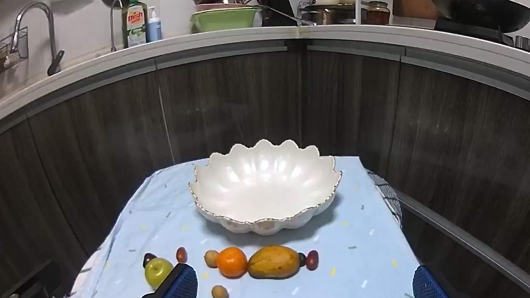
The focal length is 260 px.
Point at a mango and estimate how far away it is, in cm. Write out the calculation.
Position in the image: (273, 261)
Endpoints: (274, 245), (274, 278)
Size in the image = 278 − 245 = 33 px
Real size ≈ 4.8 cm
Depth = focal length × real size ÷ size in the image = 260 × 4.8 ÷ 33 = 37.8 cm
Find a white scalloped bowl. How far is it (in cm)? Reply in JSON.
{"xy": [266, 188], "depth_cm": 56.2}
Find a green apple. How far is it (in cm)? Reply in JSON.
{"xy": [157, 268], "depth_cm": 32.1}
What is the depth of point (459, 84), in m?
0.405
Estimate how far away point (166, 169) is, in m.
0.638
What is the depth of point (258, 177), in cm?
58.8
